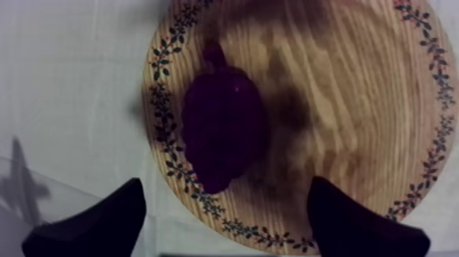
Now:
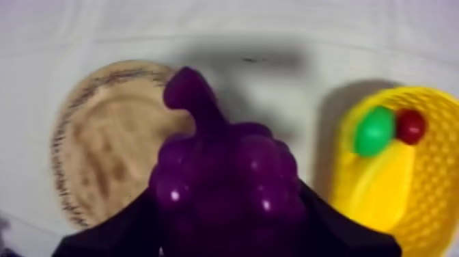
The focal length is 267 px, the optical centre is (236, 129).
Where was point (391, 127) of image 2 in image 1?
out of view
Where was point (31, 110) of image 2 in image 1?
[105, 10]
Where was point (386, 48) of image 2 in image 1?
out of view
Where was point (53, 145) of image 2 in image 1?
[154, 67]
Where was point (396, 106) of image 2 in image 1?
out of view
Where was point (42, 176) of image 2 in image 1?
[119, 120]
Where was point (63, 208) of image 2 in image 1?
[166, 175]
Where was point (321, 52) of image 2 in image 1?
out of view
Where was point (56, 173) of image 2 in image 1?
[155, 116]
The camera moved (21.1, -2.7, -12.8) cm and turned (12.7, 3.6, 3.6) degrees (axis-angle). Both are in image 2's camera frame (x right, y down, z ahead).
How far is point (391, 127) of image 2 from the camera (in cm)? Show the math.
In image 1: out of view, so can't triangulate
Depth by eye: about 27.6 cm
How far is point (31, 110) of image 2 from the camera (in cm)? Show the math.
In image 1: (105, 10)
Lens distortion: too large to triangulate
Depth by eye: about 37.3 cm
